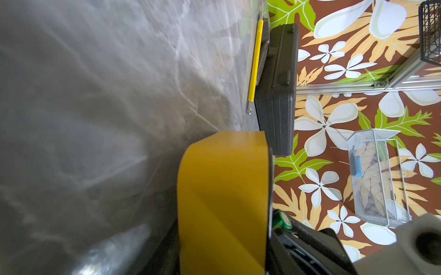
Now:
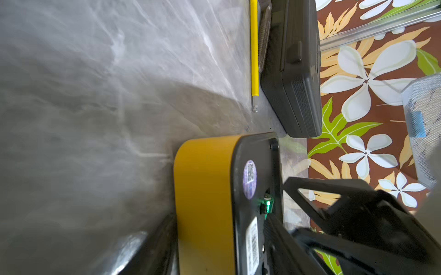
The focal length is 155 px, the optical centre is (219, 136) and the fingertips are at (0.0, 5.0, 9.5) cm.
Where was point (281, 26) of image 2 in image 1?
[274, 57]
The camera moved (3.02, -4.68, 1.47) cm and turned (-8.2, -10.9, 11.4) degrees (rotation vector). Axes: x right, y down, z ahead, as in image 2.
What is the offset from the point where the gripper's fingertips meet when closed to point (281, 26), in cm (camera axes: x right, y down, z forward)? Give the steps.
Same point in image 1: (274, 57)
Lens distortion: small
With the camera's turn undone = (274, 57) rotated by (8.2, 10.9, -11.4) degrees = (294, 3)
Parallax in y = 3 - 26 = -23 px
Pixels from centre = 3 - 136 = -133 px
Depth = (focal length * move down - pixels from centre * move ahead) / parallax = (155 * (-4.68) - (-133) * 1.47) / (-23) = (-725.4 - (-195.51)) / (-23) = -529.89 / (-23) = 23.0 cm
Right of the camera ~ 9.2 cm
Down from the camera ~ -15.3 cm
Offset = (right, down, depth) - fingertips = (9.2, -15.3, 23.0) - (0.0, 5.0, 9.5) = (9.2, -20.3, 13.5) cm
Would the fingertips close on that exact spot? no
